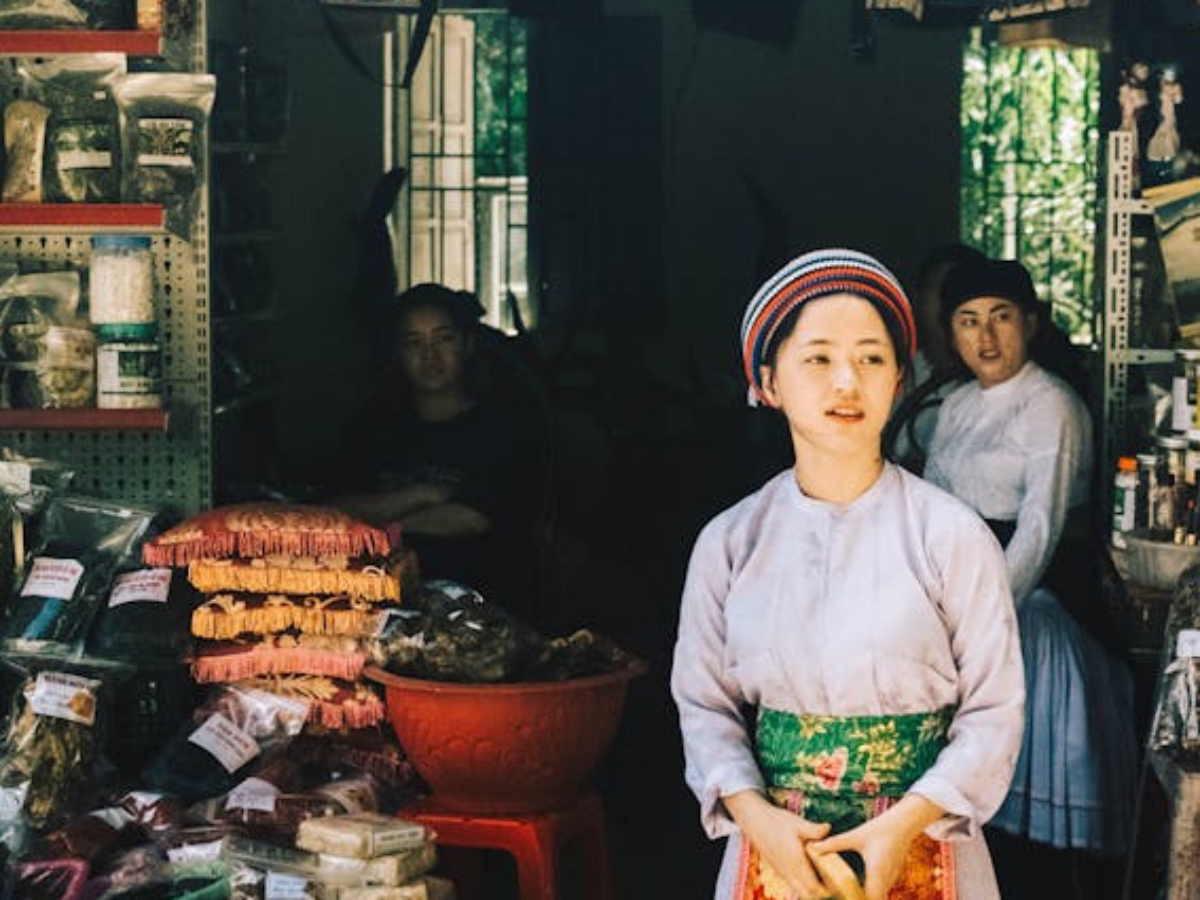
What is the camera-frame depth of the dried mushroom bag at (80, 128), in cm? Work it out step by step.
Opposite edges: (74, 55), (74, 203)
Actual size parallel to the image plane ≈ 37.1 cm
Size in pixels = 203 − 55 = 148 px
Focal length ≈ 2100 px
Depth = focal length × actual size / size in pixels = 2100 × 37.1 / 148 = 526.4 cm
